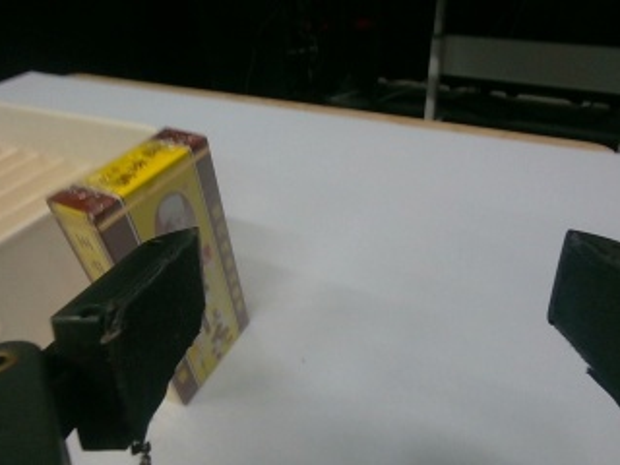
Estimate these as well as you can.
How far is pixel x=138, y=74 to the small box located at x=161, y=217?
46.8 inches
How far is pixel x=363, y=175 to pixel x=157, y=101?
12.5 inches
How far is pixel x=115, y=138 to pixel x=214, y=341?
5.8 inches
